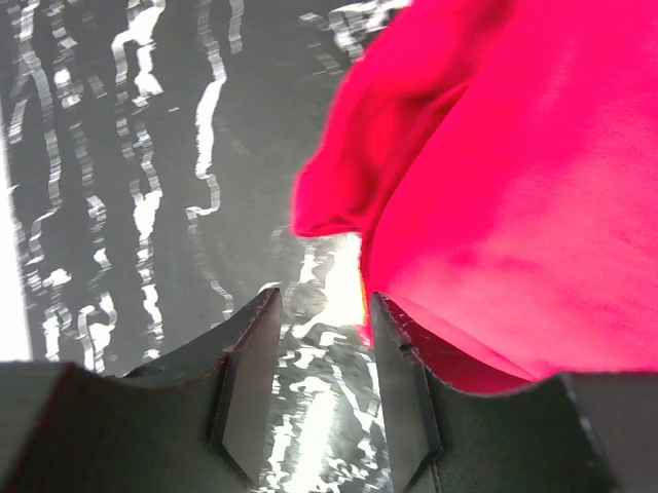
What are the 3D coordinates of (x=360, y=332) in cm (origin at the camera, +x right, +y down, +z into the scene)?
(1.5, 4.2, 20.8)

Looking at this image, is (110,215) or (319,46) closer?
(319,46)

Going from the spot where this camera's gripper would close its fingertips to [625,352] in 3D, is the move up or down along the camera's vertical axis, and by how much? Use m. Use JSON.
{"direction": "down", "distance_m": 0.023}

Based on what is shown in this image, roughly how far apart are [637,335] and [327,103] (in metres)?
0.161

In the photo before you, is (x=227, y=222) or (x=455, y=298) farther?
(x=227, y=222)

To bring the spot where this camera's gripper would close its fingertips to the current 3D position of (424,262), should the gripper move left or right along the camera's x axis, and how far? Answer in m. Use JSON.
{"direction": "right", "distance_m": 0.043}

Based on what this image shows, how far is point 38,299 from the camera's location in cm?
28.8

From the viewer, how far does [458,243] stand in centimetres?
16.8

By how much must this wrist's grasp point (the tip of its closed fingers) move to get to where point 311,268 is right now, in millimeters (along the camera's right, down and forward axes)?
(-8, -10, 56)

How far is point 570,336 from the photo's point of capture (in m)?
0.172

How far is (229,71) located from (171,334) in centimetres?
16.3

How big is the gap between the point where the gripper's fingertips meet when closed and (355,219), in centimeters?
3.9

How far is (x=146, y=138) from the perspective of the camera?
213 millimetres

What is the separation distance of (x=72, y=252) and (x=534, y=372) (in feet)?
0.916

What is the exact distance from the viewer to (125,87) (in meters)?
0.207

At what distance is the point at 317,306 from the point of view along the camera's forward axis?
0.211 metres

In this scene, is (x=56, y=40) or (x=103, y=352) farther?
(x=103, y=352)

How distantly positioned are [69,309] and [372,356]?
219 millimetres

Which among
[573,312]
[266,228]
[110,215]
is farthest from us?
[110,215]

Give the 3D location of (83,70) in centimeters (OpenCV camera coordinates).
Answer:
(-13.2, -9.7, 21.2)

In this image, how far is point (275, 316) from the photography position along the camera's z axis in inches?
4.96

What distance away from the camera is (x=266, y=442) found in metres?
0.257

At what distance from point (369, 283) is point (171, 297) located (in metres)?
0.128

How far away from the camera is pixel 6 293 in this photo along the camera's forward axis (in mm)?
299

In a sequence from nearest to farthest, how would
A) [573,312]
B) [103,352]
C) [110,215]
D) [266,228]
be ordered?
1. [573,312]
2. [266,228]
3. [110,215]
4. [103,352]

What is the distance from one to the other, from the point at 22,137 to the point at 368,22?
8.70 inches

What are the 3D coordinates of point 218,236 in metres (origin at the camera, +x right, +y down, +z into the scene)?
(-0.061, -0.007, 0.218)
